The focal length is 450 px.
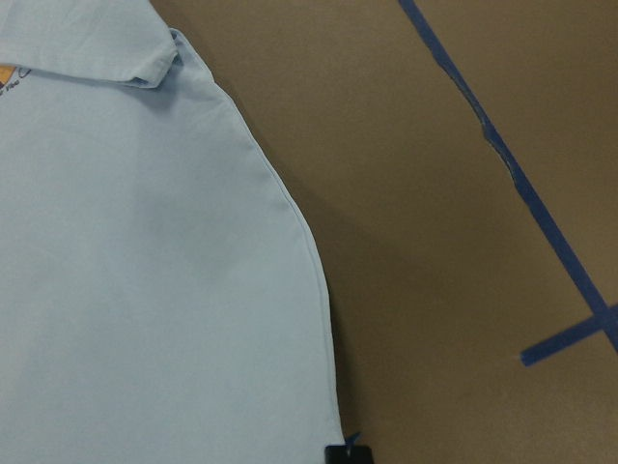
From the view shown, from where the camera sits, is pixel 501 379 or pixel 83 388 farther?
pixel 83 388

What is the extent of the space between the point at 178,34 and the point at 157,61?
30 millimetres

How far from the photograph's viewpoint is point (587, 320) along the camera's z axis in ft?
0.942

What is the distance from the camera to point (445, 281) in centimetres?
30.7

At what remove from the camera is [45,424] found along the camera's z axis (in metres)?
0.338

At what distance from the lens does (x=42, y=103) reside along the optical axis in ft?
1.246

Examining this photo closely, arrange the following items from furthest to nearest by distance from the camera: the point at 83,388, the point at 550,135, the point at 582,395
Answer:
the point at 83,388 > the point at 550,135 > the point at 582,395

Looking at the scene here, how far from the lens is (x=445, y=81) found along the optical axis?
32.6 cm

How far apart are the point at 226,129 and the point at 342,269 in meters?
0.142

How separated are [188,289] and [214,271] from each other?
0.079 ft

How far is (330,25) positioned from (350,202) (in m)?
0.142

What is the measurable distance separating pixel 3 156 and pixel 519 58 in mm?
419

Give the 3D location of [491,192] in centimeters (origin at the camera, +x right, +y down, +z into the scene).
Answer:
(12.6, -2.6, 31.0)

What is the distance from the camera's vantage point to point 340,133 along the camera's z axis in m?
0.335

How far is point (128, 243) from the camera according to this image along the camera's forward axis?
347mm

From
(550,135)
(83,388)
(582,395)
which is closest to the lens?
(582,395)

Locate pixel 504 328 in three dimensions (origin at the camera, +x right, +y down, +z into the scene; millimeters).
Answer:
(129, 65, 296)

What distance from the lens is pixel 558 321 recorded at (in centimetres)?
29.0

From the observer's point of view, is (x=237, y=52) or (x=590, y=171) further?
(x=237, y=52)

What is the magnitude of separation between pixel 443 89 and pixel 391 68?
4.2cm

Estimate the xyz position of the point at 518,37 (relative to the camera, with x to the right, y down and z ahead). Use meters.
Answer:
(0.149, -0.139, 0.321)

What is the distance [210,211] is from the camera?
341mm

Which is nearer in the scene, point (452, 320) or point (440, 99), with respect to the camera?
point (452, 320)
